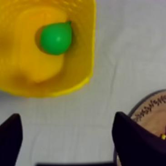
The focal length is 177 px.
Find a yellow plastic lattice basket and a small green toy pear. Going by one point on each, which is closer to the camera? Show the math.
Yellow plastic lattice basket: pixel (3, 77), depth: about 31.1 cm
Small green toy pear: pixel (56, 38), depth: about 34.4 cm
Compare the depths: 31.1 < 34.4
Closer: yellow plastic lattice basket
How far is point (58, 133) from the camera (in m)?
0.41
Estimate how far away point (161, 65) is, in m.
0.44
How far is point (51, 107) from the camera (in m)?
0.41
